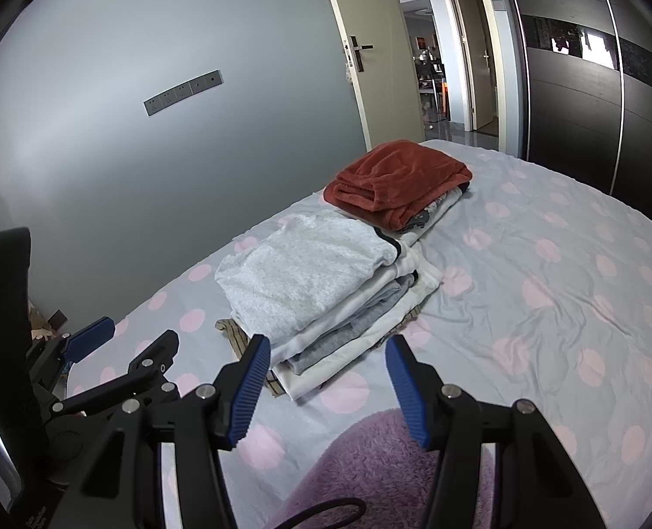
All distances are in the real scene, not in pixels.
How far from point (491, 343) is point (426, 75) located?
164.56 inches

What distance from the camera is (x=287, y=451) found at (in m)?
0.299

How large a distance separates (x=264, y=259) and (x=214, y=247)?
1.199 metres

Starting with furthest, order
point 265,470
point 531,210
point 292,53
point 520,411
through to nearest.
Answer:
point 292,53
point 531,210
point 265,470
point 520,411

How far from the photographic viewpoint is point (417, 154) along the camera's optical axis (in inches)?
22.28

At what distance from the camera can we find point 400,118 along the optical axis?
167.8 cm

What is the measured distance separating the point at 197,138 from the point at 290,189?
0.637 m

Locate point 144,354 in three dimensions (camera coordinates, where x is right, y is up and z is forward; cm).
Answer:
(-10.5, -5.1, 12.1)

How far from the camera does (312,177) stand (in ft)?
5.271

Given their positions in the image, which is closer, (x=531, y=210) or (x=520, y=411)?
(x=520, y=411)

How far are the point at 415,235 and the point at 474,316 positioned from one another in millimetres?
229

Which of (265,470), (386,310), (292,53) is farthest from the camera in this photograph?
(292,53)

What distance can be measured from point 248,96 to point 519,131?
68.09 inches

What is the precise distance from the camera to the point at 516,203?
57.4cm

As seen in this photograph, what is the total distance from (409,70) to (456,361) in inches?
80.68

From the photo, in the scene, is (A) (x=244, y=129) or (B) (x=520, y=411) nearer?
(B) (x=520, y=411)

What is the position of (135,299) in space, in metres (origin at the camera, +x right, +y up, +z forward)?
(-1.145, -0.210, 1.298)

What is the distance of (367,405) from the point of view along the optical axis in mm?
330

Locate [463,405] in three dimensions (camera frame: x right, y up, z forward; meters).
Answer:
(0.046, -0.047, 0.071)

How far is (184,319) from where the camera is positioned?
547mm

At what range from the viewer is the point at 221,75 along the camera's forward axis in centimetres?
102.4

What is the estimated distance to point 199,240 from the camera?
139.8 centimetres

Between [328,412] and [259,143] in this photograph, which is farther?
[259,143]
